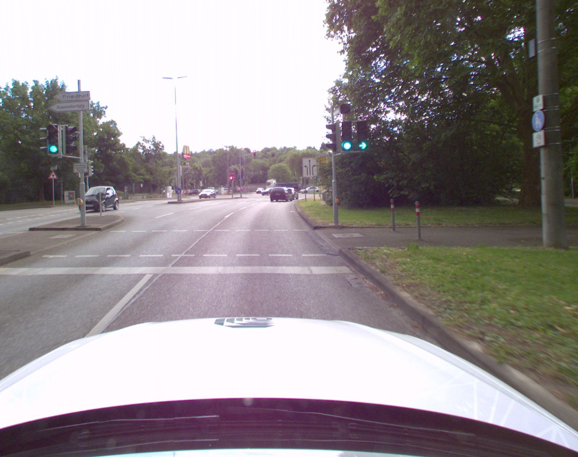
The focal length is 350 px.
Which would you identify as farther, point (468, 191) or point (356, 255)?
point (468, 191)

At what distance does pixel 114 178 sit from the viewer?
44683mm

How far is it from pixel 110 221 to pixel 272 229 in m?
6.54

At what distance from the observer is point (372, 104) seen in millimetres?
17630

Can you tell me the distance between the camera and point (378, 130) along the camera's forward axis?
18.9 m

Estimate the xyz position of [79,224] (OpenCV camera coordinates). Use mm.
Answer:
(-7580, -118, 11964)

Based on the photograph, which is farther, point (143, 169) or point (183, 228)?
point (143, 169)

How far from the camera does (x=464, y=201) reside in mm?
19880

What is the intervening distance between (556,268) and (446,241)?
3293 millimetres

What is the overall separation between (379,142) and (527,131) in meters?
6.02

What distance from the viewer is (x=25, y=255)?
23.3 feet

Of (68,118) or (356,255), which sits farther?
(68,118)

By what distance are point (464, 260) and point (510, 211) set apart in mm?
11217

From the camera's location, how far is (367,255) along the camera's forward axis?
23.2 feet

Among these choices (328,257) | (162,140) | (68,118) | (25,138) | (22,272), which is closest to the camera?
(22,272)

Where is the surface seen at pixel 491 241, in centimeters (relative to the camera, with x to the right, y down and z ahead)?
(474, 23, 937)

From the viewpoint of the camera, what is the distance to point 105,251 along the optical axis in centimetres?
788

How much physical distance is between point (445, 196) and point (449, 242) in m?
11.5

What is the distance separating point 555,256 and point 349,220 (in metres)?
7.23

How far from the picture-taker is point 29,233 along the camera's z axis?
10.3 metres

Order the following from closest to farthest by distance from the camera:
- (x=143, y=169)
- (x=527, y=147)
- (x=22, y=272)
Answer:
(x=22, y=272) < (x=527, y=147) < (x=143, y=169)

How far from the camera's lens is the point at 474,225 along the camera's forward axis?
12878 millimetres

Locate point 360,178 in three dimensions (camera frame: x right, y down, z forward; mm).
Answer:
(3688, -2671, 19325)
